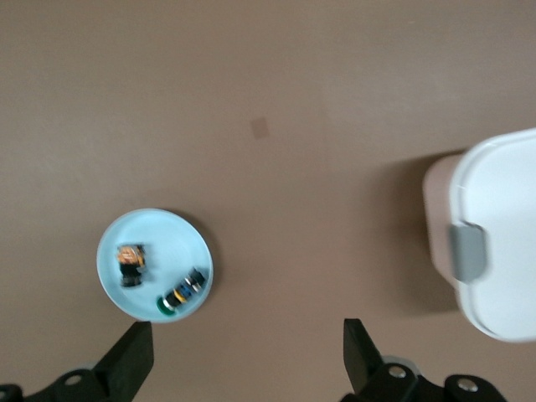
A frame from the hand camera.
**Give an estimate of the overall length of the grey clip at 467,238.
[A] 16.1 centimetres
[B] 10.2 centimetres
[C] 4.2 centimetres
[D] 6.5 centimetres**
D

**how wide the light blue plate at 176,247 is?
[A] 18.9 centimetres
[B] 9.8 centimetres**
A

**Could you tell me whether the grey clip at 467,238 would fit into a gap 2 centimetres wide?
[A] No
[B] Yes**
A

